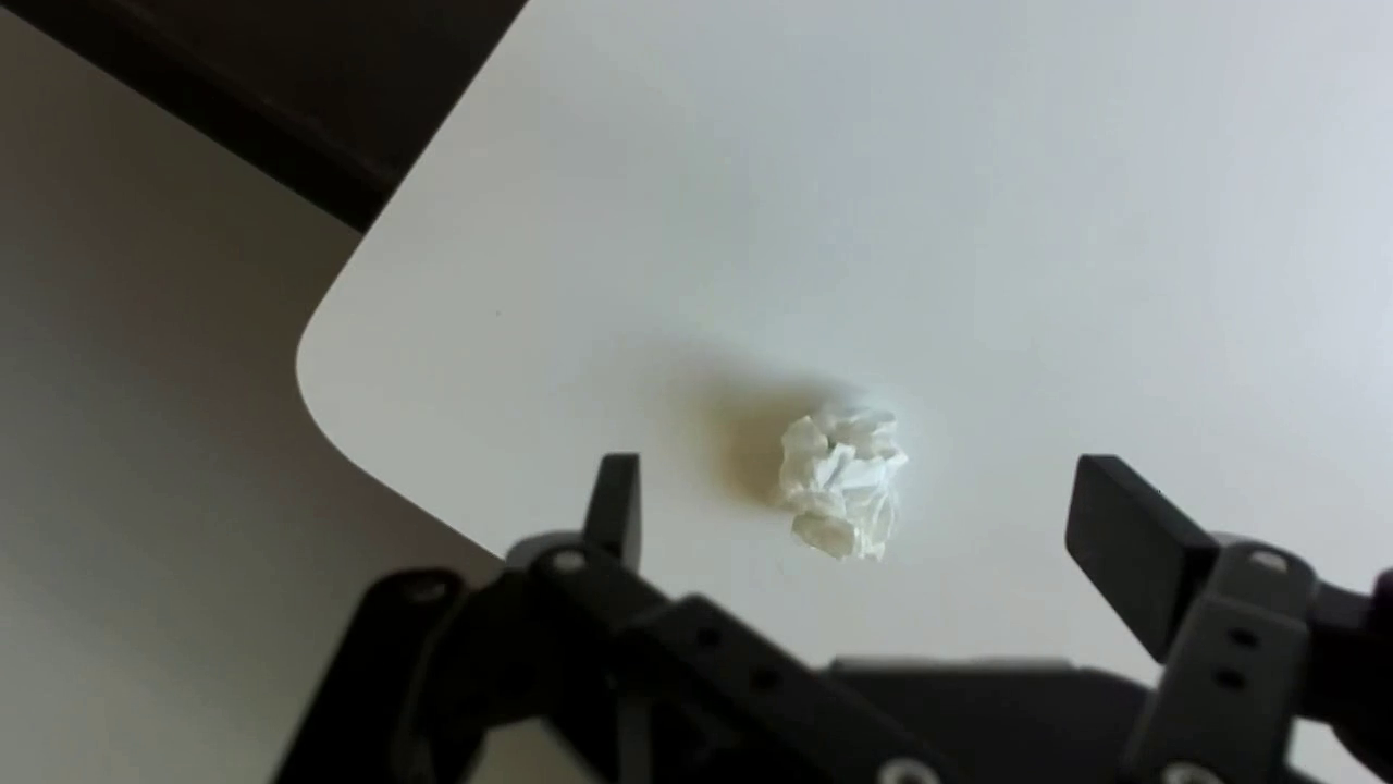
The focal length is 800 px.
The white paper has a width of 33 mm.
